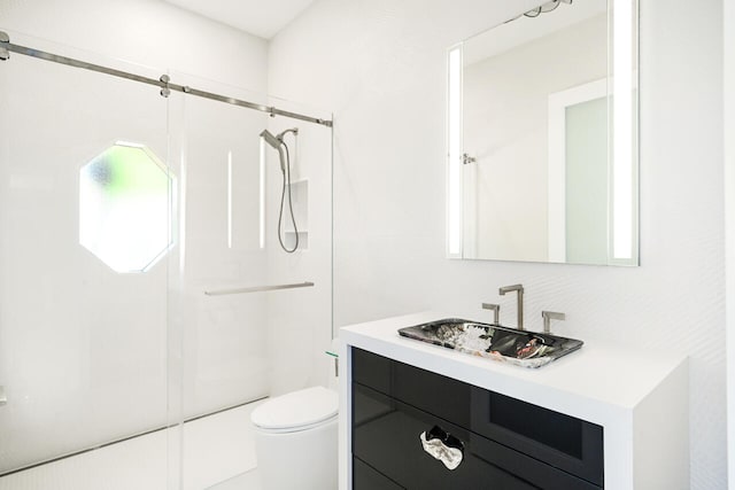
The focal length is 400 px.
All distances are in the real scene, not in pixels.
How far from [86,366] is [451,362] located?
1886 millimetres

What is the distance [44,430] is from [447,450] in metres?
2.02

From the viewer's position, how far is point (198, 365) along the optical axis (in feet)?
6.88

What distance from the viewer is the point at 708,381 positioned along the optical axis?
3.71 feet

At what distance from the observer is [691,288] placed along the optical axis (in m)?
1.15

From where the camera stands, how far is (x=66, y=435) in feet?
6.56

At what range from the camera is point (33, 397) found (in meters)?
1.93

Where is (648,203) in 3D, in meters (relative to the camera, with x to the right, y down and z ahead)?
(0.88, -0.13, 1.24)

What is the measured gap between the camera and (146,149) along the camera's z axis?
2074 millimetres

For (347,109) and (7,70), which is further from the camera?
(347,109)

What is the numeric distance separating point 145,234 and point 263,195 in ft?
2.08

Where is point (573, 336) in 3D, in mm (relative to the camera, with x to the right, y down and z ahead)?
(730, 325, 1410)

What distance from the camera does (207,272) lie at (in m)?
2.09

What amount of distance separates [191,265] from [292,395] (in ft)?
2.77

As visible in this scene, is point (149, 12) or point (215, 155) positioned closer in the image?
point (215, 155)

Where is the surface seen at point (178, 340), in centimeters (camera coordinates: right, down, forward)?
(-95, 48, 200)

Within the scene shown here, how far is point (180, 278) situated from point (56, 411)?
2.92 ft

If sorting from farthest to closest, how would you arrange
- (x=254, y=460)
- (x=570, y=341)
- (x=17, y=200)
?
(x=254, y=460) > (x=17, y=200) > (x=570, y=341)

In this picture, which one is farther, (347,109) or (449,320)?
(347,109)

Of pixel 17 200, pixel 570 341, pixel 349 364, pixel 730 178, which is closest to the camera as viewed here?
pixel 730 178

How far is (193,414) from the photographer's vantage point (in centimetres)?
206

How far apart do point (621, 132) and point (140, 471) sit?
2639mm

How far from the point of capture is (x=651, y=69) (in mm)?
1229
